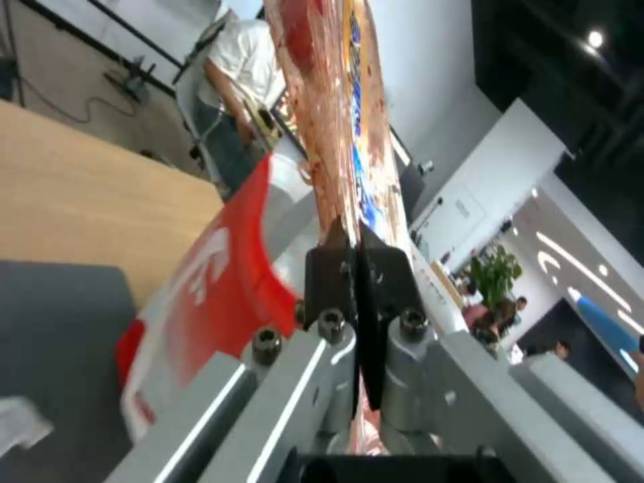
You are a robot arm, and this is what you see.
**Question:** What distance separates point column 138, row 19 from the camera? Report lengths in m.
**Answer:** 2.536m

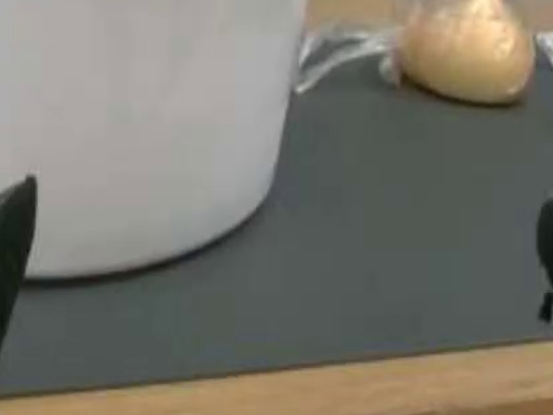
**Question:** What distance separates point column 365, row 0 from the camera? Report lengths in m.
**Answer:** 0.749m

